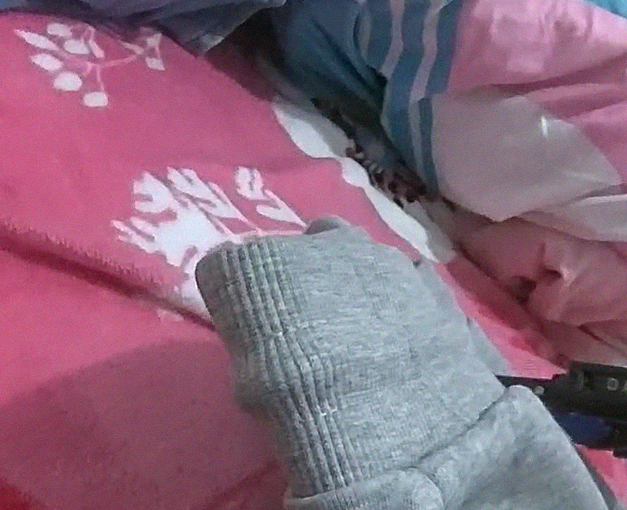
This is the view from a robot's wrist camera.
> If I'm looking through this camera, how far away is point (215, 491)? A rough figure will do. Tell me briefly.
It's roughly 181 mm from the lens.
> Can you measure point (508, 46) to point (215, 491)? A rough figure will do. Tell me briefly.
Close to 361 mm.
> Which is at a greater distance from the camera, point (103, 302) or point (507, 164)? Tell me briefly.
Point (507, 164) sits farther back.
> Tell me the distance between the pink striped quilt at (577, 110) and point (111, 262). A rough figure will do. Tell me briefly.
Looks like 369 mm.
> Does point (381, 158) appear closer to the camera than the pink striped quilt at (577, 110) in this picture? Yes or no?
no
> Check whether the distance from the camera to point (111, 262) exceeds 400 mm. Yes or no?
no
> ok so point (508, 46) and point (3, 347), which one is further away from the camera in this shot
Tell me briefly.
My answer is point (508, 46).
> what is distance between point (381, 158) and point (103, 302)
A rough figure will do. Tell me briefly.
I get 371 mm.
